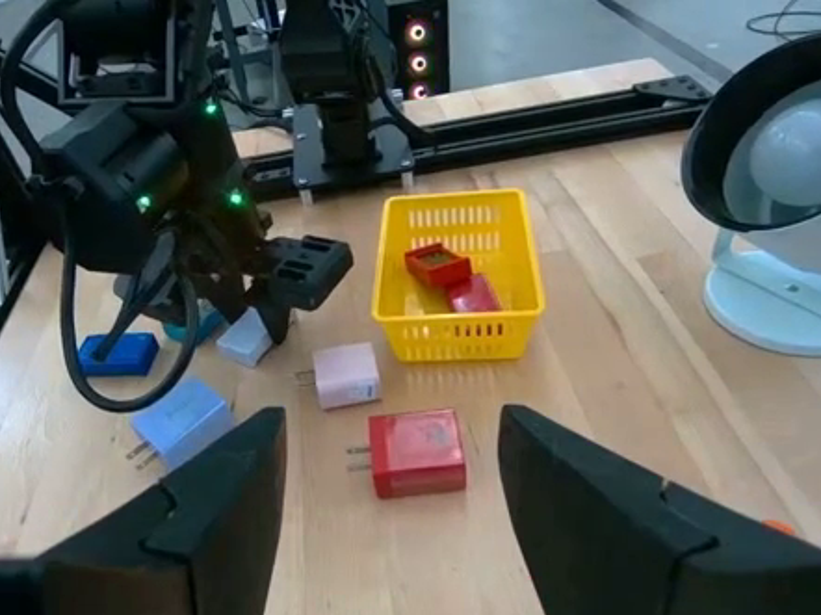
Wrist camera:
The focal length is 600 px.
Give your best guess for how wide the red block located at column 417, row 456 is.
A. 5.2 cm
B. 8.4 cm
A

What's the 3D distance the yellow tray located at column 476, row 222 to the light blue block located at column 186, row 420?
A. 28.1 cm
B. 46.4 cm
A

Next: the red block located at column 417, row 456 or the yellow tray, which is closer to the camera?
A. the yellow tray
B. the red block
B

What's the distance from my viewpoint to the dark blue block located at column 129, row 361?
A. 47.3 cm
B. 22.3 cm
A

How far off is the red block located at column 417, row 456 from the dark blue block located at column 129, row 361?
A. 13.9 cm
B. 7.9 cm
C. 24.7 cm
C

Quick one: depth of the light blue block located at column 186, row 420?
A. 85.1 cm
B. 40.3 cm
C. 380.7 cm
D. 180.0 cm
B

